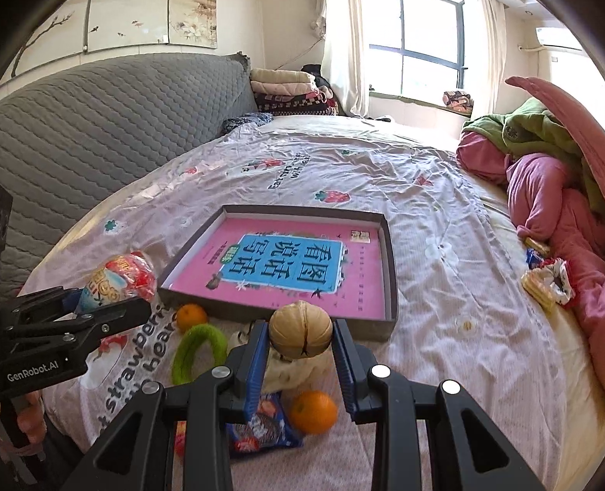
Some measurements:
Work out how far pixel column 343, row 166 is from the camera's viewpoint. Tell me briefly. Approximately 25.8 inches.
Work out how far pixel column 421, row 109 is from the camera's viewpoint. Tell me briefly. Approximately 87.4 inches.
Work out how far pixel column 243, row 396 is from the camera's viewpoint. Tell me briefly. Approximately 2.4 inches.
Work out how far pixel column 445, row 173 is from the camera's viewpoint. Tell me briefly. Approximately 23.9 inches.
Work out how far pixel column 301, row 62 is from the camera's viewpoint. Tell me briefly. Approximately 83.4 inches.
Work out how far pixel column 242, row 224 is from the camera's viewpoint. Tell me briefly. Approximately 17.1 inches.
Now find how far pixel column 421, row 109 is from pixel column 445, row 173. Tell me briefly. Roughly 92.4 inches.
